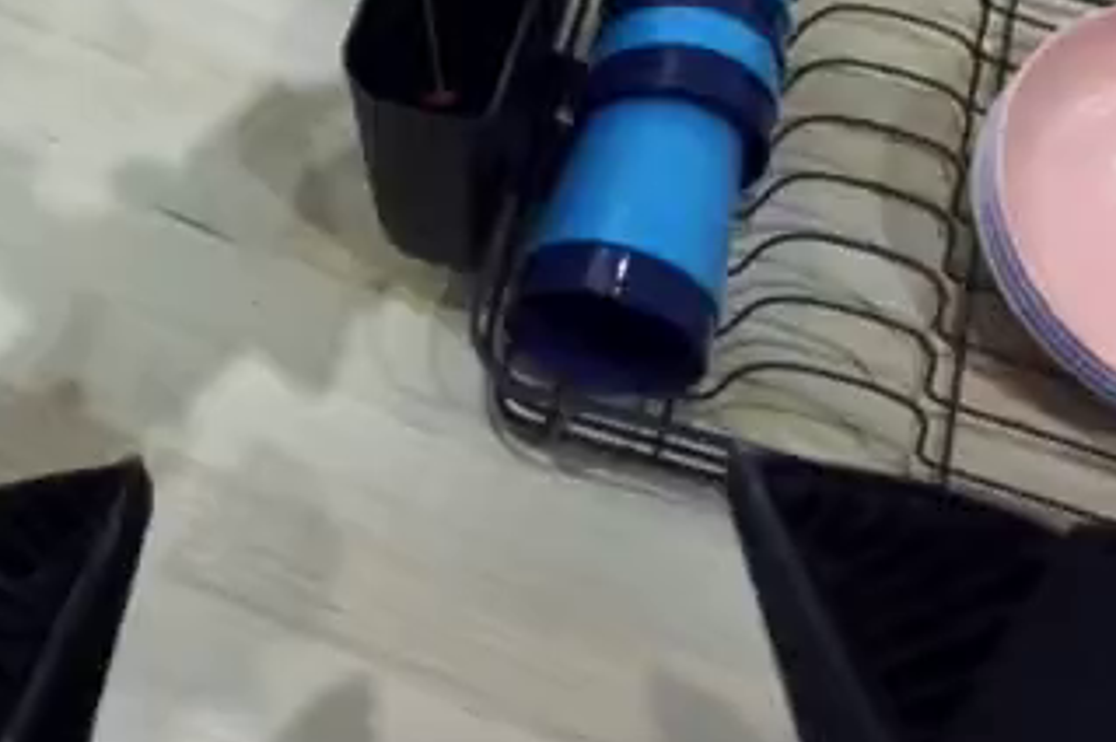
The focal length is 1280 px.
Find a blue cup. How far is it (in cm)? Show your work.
Position in the image: (620, 281)
Edge pixels: (593, 71), (772, 121)
Apparent size = √((772 − 593)² + (121 − 71)²) = 186 px
True size ≈ 6.7 cm
Depth = focal length × true size ÷ apparent size = 1280 × 6.7 ÷ 186 = 46.1 cm
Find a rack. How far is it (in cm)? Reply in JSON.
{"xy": [883, 372], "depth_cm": 52.2}
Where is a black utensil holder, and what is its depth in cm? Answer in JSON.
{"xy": [449, 124], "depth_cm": 39.0}
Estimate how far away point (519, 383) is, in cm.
50.8
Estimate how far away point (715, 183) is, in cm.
45.3
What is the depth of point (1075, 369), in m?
0.475
